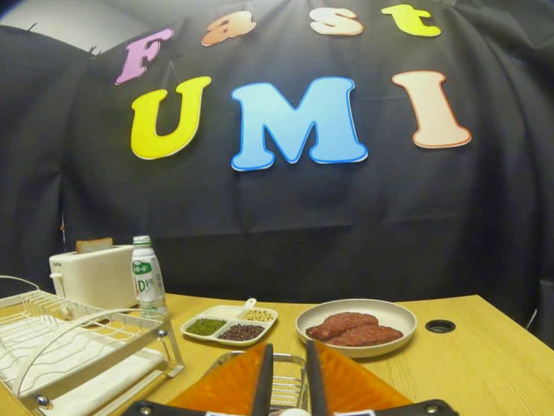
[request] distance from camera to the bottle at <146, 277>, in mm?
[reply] approx. 460 millimetres
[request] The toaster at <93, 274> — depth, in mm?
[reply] approx. 433 millimetres
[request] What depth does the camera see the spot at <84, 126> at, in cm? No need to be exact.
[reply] approx. 86 centimetres
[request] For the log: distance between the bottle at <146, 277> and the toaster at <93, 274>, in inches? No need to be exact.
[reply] approx. 5 inches
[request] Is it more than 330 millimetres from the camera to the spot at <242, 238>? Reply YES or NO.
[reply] YES
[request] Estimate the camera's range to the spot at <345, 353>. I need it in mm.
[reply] approx. 302 millimetres
